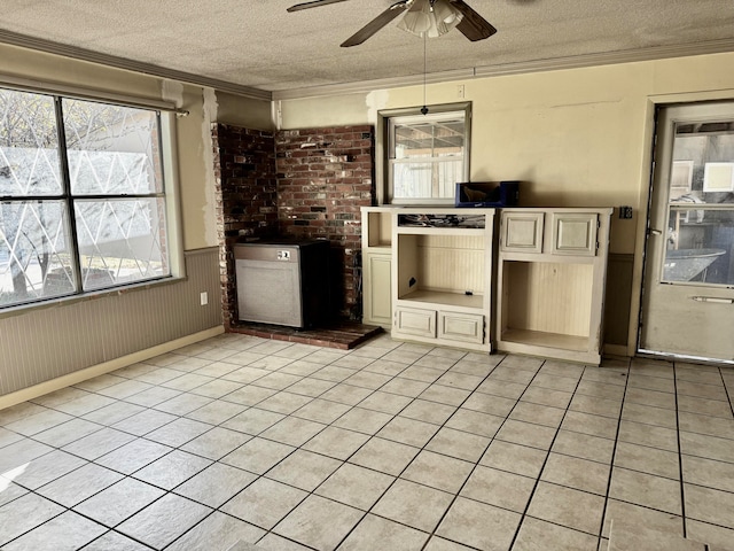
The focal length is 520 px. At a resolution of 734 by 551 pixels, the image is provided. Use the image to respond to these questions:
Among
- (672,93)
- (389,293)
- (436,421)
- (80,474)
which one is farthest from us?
(389,293)

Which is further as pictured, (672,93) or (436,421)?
(672,93)

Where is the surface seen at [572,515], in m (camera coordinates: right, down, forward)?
(0.91, 1.07, 2.29)

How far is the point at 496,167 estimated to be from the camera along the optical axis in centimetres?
470

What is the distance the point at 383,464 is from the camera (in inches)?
108

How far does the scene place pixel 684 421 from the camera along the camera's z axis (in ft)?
10.5

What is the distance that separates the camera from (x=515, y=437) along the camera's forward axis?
3010 millimetres

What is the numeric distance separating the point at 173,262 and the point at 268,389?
1.76 metres

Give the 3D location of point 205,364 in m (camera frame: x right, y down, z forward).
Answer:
(-1.37, 0.76, 4.41)

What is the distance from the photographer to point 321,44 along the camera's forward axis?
3.75 metres

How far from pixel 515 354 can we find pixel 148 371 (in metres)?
3.11

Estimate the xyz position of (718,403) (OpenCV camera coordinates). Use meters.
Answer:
(2.36, 0.86, 3.46)

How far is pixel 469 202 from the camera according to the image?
452 cm

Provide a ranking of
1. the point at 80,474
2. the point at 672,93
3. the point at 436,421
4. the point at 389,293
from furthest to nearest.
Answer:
the point at 389,293
the point at 672,93
the point at 436,421
the point at 80,474

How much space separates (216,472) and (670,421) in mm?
2715

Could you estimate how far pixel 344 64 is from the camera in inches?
173

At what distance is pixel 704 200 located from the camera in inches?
160

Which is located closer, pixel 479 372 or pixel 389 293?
pixel 479 372

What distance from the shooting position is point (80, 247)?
4.01 metres

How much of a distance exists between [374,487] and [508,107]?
3.48 meters

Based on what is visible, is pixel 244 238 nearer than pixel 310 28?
No

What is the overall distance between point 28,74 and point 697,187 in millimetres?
5039

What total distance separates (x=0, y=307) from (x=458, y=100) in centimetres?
403
